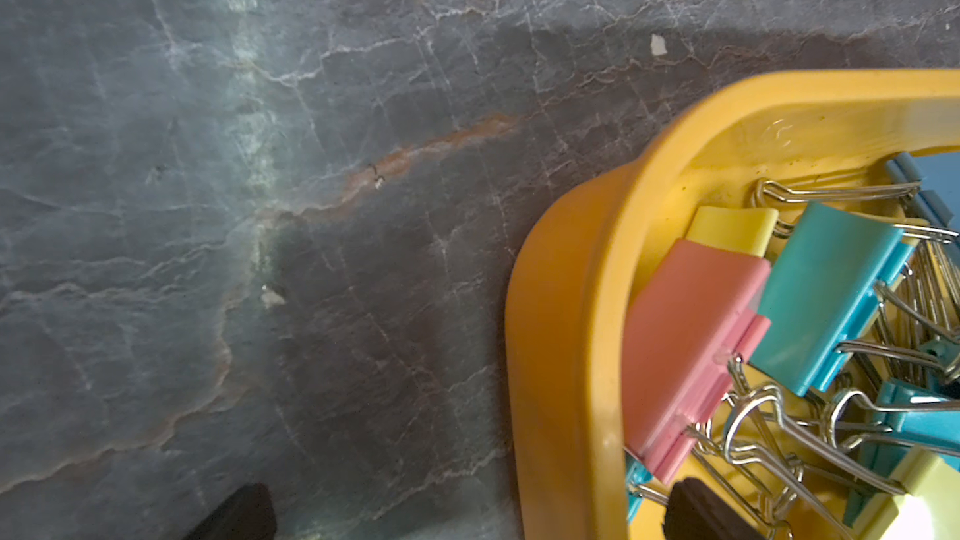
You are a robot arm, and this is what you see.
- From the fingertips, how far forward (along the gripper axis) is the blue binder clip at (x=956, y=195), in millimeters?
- approx. 89 mm
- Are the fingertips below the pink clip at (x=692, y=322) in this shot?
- yes
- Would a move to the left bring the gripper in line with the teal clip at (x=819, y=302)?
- no
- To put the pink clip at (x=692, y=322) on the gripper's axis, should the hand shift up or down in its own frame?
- up
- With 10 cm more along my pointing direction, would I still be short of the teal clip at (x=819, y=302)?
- no
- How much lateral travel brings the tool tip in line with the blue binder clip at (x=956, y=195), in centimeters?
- 17.6 cm right
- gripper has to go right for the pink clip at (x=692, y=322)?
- yes
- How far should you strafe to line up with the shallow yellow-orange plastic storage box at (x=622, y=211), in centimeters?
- 2.5 cm right
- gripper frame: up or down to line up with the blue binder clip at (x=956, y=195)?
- up
